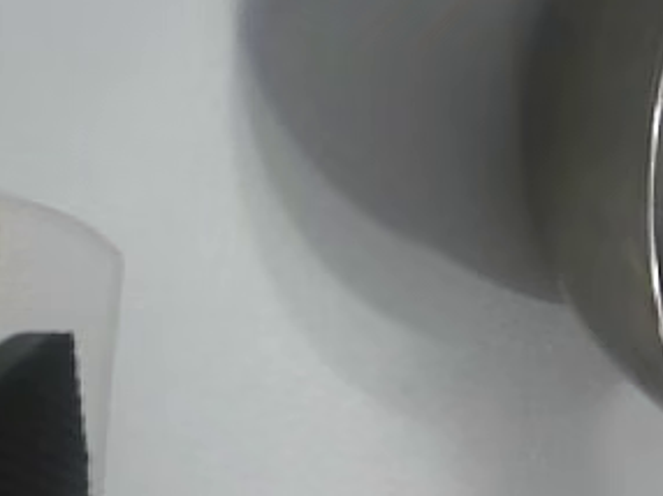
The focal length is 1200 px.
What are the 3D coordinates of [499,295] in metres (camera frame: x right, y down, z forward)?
(0.050, 0.015, 0.360)

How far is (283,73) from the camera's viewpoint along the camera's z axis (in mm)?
297

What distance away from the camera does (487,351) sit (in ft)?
1.19

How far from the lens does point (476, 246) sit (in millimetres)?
350

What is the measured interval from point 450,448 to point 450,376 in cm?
2.3

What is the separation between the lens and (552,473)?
39.3cm

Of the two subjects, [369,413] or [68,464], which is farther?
[369,413]

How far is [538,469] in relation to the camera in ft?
1.28

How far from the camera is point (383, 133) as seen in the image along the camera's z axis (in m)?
0.32

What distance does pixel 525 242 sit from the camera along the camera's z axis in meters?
0.36

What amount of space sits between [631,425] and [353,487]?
0.12 meters

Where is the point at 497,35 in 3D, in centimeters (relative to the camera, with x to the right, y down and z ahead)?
(4.6, -5.9, 33.0)

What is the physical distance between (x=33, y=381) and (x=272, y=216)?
19.4 centimetres

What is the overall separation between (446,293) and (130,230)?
4.03 inches

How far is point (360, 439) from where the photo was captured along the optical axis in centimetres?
34.3

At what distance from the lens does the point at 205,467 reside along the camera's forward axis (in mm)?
317

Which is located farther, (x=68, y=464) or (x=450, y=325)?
(x=450, y=325)

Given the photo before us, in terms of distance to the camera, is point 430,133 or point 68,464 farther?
point 430,133

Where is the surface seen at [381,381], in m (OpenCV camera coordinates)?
(0.014, 0.037, 0.344)

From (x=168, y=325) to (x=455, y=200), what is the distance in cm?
9.0

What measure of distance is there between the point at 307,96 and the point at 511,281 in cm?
9.8
